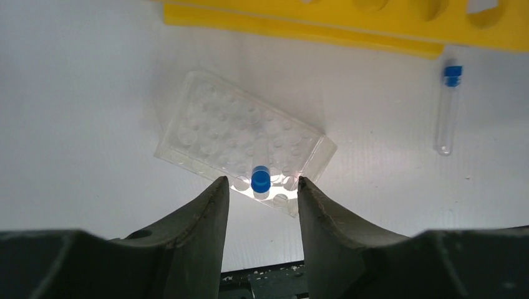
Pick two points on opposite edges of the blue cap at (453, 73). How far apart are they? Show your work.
Actual size ~ 1.8 cm
Opposite edges: (453, 66), (453, 86)
Size in pixels = 86 - 66 = 20 px
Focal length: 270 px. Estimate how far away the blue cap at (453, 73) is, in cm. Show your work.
Distance from the camera = focal length * actual size / size in pixels = 270 * 1.8 / 20 = 24.3 cm
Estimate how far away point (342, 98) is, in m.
0.24
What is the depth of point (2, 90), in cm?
23.0
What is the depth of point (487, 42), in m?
0.15
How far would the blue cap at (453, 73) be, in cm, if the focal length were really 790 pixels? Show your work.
Distance from the camera = focal length * actual size / size in pixels = 790 * 1.8 / 20 = 71.1 cm
